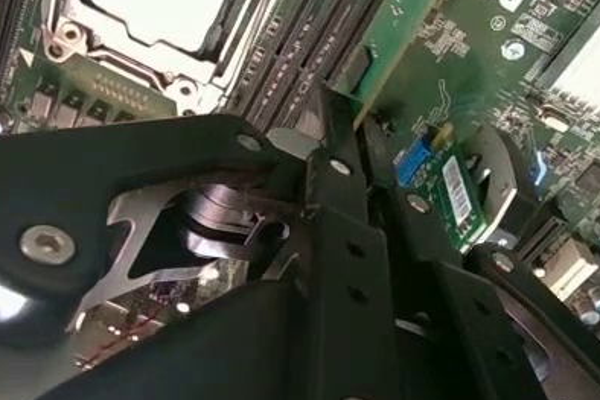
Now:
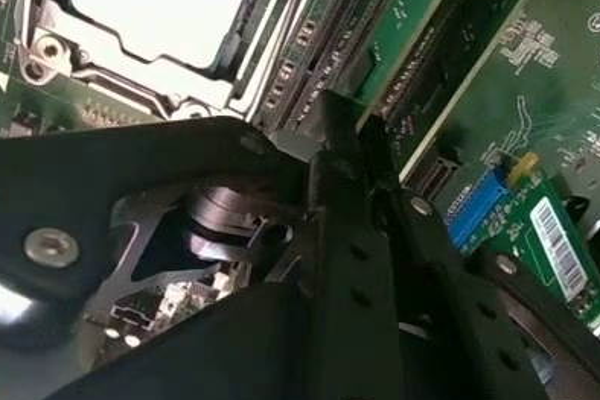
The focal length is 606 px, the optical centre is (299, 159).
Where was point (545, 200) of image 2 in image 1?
[453, 157]
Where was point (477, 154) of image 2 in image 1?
[409, 125]
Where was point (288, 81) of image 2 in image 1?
[259, 63]
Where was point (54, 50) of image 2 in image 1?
[73, 35]
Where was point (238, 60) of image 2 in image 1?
[220, 45]
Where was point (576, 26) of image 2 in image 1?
[481, 26]
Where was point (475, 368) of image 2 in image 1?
on the gripper
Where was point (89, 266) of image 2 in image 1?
on the gripper
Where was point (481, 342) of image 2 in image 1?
on the gripper
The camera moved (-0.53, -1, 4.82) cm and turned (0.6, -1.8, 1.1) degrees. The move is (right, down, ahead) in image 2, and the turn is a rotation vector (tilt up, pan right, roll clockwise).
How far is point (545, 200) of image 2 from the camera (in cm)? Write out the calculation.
In image 1: (453, 157)
Lens distortion: small
With the camera's turn undone = (453, 157) rotated by (-0.6, 1.8, -1.1) degrees = (473, 160)
Parallax in x = 473 - 545 = -72 px
Pixels from centre = 473 - 299 = 174 px
Depth = (focal length * move right - pixels from centre * move ahead) / parallax = (606 * (-0.53) - 174 * 4.82) / (-72) = (-321.18 - 838.68) / (-72) = -1159.86 / (-72) = 16.1 cm
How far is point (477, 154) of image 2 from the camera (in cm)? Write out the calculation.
In image 1: (409, 125)
Lens distortion: small
With the camera's turn undone = (409, 125) rotated by (-0.6, 1.8, -1.1) degrees = (428, 129)
Parallax in x = 428 - 477 = -49 px
Pixels from centre = 428 - 299 = 129 px
Depth = (focal length * move right - pixels from centre * move ahead) / parallax = (606 * (-0.53) - 129 * 4.82) / (-49) = (-321.18 - 621.78) / (-49) = -942.96 / (-49) = 19.2 cm
